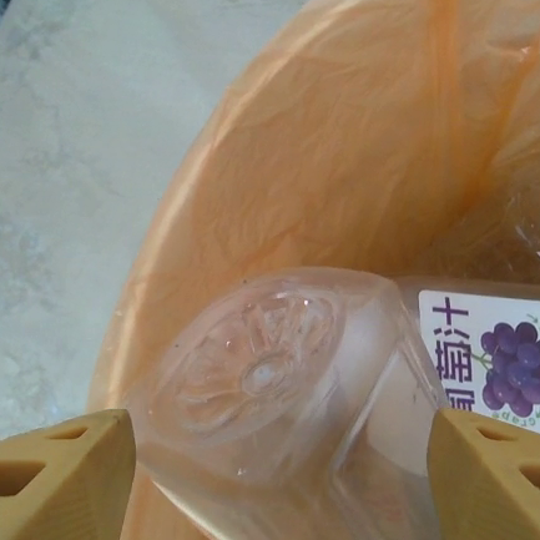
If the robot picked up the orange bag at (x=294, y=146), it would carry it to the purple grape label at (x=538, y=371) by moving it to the right in the frame.
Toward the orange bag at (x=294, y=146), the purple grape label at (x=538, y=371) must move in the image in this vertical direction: up.
